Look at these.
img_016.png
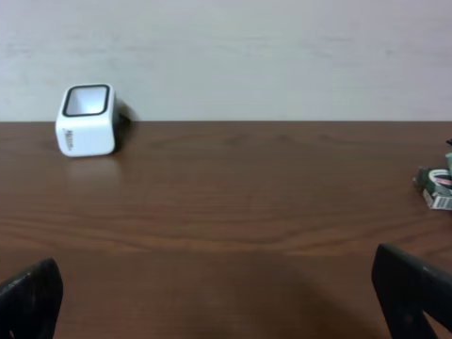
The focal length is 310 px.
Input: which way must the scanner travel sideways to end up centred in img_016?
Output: right
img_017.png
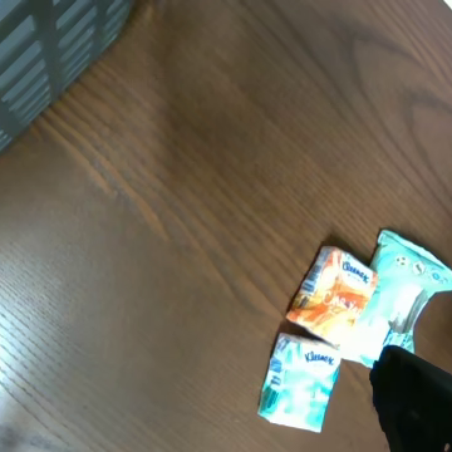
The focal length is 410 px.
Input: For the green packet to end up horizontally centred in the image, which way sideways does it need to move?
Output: left
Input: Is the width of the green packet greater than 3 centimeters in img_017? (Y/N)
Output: Y
